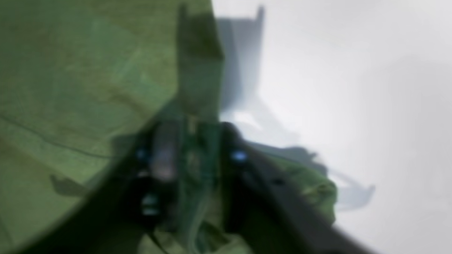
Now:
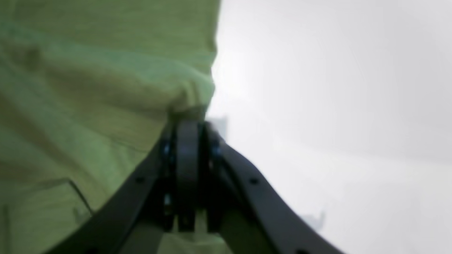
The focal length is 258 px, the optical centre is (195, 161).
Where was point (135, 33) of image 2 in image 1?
out of view
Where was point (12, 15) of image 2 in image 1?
out of view
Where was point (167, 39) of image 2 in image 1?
out of view
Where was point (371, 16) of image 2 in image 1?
out of view
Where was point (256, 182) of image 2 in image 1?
on the gripper
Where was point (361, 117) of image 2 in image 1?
out of view
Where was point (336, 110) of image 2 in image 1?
out of view
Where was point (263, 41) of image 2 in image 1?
out of view
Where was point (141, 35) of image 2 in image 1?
out of view
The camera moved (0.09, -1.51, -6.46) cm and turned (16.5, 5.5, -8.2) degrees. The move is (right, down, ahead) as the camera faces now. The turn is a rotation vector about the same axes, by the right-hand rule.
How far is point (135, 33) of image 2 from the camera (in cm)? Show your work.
Match in image 1: out of view, so can't triangulate
Depth ≈ 15.9 cm
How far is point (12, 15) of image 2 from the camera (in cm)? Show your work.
Match in image 1: out of view, so can't triangulate
Depth ≈ 15.7 cm
